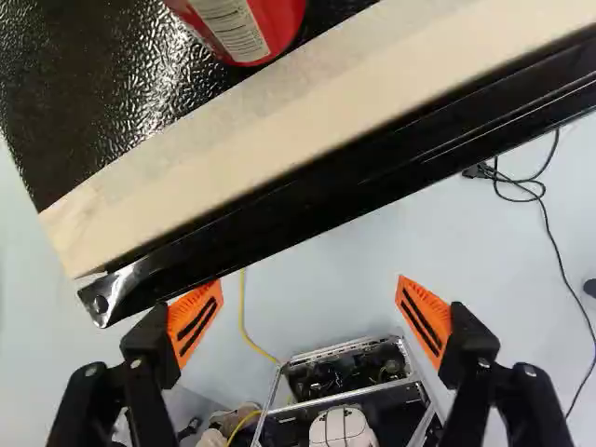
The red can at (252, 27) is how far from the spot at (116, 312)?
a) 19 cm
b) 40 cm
a
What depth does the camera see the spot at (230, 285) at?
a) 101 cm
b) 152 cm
a
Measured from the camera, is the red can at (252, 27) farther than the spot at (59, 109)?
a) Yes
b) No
b
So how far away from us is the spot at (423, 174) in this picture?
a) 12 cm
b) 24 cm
a
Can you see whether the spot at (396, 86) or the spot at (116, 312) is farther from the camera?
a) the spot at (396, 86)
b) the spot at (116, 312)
b
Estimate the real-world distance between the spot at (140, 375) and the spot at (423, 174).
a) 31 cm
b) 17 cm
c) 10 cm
b
